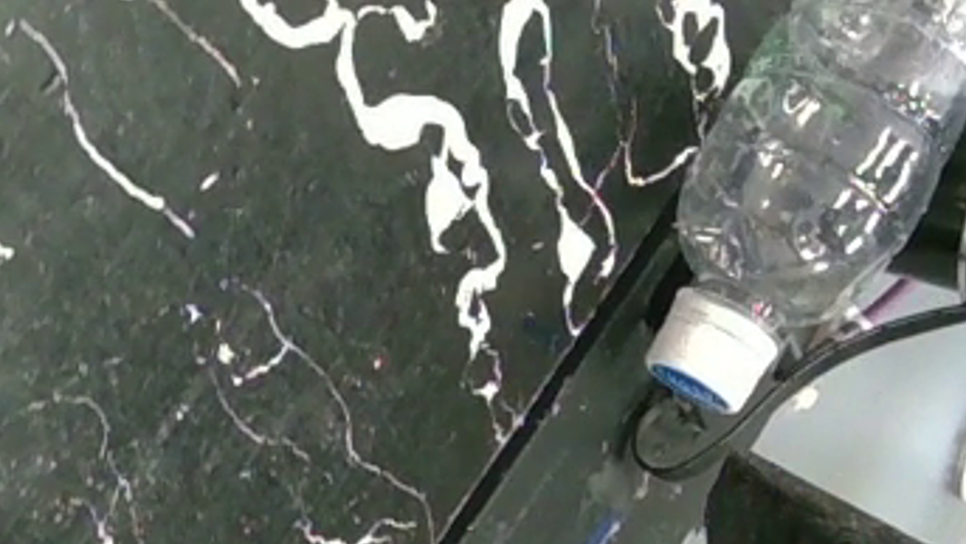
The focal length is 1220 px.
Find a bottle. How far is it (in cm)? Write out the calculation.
Location: (837, 122)
Opposite edges: (779, 28), (958, 134)
Apparent size = √((958 − 779)² + (134 − 28)²) = 208 px
True size ≈ 5.8 cm
Depth = focal length × true size / apparent size = 1220 × 5.8 / 208 = 34.0 cm
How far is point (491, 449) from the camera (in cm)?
32.9
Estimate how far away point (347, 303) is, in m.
0.268
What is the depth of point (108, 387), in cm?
22.5
